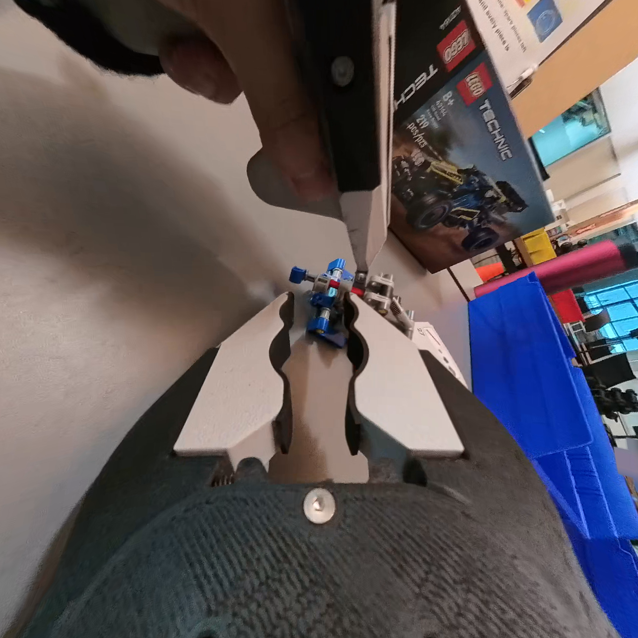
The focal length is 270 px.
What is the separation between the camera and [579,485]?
367mm

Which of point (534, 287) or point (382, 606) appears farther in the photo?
point (534, 287)

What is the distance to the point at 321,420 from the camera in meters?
0.165

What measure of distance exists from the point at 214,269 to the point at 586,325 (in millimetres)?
6508

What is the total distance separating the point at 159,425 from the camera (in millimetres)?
68

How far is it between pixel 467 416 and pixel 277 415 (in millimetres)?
50

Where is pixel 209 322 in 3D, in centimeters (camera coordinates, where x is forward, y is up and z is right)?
(13.4, -0.2, -5.5)

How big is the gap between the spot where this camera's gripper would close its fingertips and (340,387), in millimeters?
71

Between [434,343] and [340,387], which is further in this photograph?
[434,343]

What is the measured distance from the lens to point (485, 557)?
4.4cm

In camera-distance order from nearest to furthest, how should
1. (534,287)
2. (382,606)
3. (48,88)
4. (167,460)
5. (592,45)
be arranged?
(382,606) → (167,460) → (48,88) → (592,45) → (534,287)

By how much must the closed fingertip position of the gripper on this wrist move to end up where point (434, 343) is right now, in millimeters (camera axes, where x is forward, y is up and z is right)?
(158, -43, 134)

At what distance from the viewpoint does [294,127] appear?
8.4 centimetres

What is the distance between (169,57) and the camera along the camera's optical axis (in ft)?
0.290

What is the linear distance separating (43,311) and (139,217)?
5.7 centimetres

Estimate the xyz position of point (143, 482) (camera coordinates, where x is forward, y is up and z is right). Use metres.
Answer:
(0.056, -0.034, -0.037)

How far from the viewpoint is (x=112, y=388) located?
0.327ft

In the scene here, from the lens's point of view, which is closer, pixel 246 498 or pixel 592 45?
pixel 246 498

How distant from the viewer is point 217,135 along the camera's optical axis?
0.586ft

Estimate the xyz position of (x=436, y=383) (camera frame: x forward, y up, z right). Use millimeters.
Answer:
(80, -19, 35)

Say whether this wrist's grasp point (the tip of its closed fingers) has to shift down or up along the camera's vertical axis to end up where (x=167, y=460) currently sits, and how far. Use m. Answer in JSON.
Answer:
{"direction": "down", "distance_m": 0.046}

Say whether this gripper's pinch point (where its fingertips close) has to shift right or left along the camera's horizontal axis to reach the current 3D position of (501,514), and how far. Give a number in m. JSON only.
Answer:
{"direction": "right", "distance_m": 0.036}

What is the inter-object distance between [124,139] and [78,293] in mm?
86

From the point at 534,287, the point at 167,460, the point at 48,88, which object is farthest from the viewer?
the point at 534,287

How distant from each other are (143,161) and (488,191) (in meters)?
0.301

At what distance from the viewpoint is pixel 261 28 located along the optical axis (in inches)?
2.59

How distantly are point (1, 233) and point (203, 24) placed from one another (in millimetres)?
95
